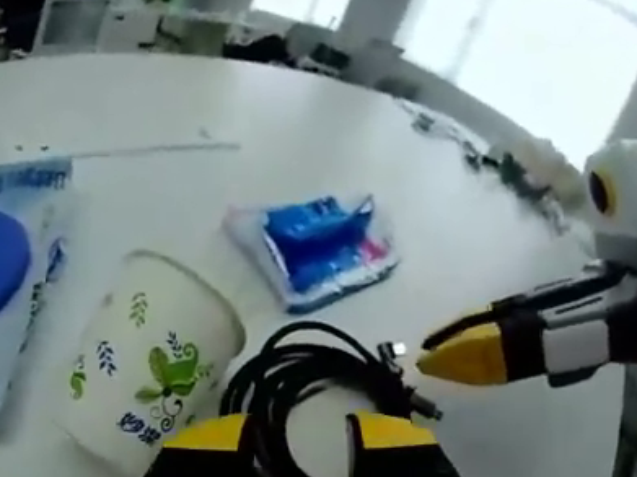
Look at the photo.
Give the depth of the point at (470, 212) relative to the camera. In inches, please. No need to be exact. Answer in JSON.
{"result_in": 21}
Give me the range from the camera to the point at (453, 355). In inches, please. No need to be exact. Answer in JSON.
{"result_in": 6}
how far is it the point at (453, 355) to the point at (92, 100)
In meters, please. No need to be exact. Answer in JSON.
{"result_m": 0.54}
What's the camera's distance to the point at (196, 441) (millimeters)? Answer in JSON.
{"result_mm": 82}
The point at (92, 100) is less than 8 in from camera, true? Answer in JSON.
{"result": false}
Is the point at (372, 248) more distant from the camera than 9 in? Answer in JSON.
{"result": true}
